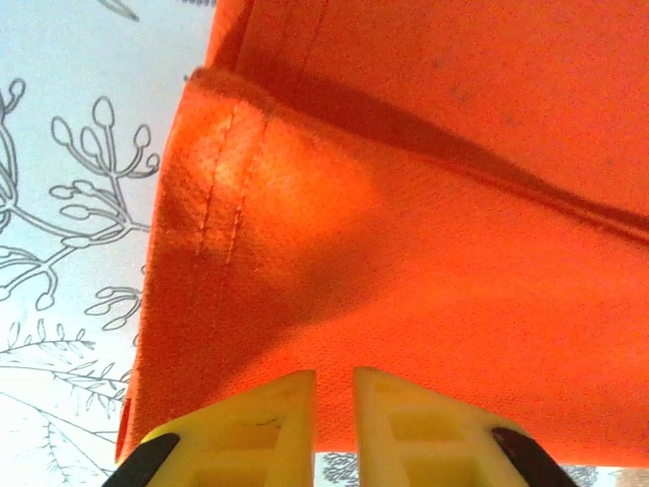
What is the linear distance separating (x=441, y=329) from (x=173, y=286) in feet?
0.259

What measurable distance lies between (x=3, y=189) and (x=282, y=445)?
79mm

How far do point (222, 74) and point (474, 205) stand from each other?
0.068 m

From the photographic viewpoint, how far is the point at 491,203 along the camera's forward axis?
0.103 m

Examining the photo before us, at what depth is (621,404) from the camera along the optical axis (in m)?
0.162

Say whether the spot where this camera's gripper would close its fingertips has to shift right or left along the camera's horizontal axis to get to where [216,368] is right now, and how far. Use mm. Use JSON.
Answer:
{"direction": "left", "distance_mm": 29}

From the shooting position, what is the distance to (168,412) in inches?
3.64

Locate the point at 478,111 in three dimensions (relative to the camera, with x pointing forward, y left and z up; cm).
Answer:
(10.4, -4.0, 3.5)

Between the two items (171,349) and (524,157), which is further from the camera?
(524,157)

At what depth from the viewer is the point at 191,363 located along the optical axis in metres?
0.091

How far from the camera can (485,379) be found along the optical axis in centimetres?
13.4

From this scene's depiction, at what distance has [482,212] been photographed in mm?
103

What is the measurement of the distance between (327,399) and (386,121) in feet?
0.264

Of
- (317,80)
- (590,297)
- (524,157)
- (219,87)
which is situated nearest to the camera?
(219,87)

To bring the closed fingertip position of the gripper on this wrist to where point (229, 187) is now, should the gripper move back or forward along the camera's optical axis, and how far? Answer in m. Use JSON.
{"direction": "back", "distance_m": 0.017}

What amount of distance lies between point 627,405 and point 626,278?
0.217ft

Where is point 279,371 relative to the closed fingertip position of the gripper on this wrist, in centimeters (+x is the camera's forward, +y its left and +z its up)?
(1.4, 1.5, 0.0)

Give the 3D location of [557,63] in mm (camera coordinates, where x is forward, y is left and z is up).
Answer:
(106, -62, 49)

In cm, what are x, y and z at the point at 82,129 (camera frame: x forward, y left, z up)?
(8.3, 5.2, 2.4)

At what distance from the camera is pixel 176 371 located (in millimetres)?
90

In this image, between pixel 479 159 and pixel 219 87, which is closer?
pixel 219 87

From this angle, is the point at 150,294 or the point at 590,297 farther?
the point at 590,297

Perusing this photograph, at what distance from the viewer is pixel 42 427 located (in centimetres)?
10.4

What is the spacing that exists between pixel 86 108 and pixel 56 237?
0.099ft

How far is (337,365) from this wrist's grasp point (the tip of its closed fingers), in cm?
2.0

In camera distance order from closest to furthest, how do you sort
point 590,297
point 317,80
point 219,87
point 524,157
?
point 219,87, point 317,80, point 524,157, point 590,297

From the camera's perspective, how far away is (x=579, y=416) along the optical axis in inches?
6.12
